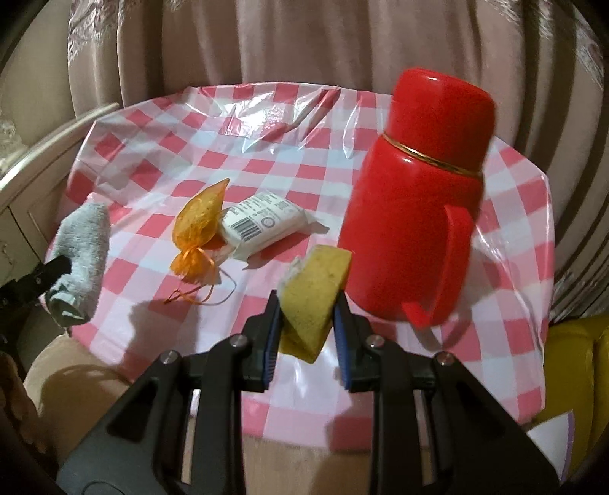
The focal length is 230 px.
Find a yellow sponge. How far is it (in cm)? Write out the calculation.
Position in the image: (314, 289)
Edges: (278, 290), (332, 308)
Size in pixels = √((332 - 278)² + (308 - 290)²) = 57 px
Physical size ≈ 2.7 cm
Depth = focal length · physical size / size in pixels = 230 · 2.7 / 57 = 10.9 cm
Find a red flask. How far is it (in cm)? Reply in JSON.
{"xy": [423, 213], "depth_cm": 15.0}
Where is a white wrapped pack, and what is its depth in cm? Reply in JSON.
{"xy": [263, 225], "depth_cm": 27.3}
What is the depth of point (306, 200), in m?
0.388
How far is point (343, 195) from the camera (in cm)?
40.6
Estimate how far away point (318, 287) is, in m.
0.113
